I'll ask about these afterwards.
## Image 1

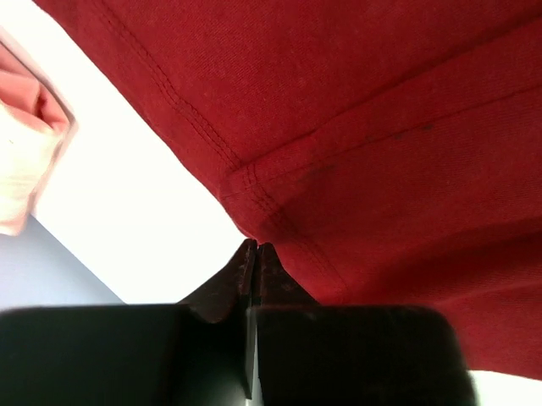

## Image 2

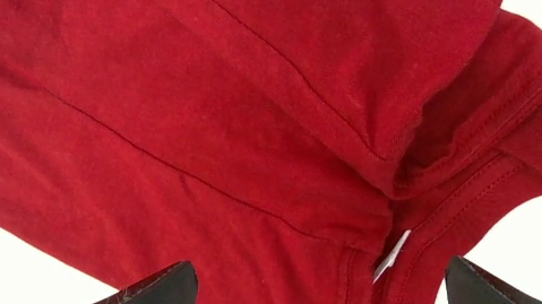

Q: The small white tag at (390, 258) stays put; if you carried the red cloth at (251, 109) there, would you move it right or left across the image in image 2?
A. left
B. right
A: B
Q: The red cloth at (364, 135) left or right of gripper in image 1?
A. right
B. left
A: A
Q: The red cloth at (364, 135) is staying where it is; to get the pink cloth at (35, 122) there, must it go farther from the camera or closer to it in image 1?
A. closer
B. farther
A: A
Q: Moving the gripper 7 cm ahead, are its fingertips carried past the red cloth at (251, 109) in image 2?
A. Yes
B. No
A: B
